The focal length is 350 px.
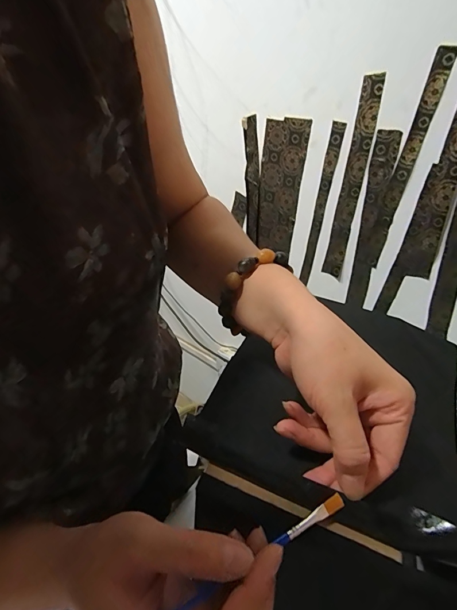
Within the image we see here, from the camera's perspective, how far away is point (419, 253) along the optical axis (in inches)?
28.40

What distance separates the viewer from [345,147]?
2.363 ft

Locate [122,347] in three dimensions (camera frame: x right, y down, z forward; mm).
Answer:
(-87, 35, 283)

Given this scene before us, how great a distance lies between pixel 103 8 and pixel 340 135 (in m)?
0.636

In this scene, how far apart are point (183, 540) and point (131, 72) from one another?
0.273 m

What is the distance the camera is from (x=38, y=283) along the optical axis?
0.675ft

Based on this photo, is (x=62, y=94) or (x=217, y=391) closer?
(x=62, y=94)

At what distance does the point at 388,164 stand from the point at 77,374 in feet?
2.282

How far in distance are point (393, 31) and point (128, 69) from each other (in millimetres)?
636

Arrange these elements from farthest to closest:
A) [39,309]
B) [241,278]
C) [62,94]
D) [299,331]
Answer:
[241,278], [299,331], [39,309], [62,94]

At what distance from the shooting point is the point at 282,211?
0.871 meters

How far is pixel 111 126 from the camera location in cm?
21.1

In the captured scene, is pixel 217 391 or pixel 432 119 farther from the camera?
pixel 432 119

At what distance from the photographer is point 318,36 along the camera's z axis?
705mm

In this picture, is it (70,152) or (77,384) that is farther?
(77,384)

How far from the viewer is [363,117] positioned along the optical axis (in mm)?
684

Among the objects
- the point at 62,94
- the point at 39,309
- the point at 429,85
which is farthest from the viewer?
the point at 429,85

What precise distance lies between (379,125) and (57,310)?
0.701 metres

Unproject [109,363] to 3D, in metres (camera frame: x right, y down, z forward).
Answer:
(-0.096, 0.048, 0.280)

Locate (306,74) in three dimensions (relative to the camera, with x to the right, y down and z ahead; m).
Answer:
(0.167, -0.490, 0.737)

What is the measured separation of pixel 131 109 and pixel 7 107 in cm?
7.9

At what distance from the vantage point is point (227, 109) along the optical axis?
0.848m

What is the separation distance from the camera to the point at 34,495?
0.245 metres
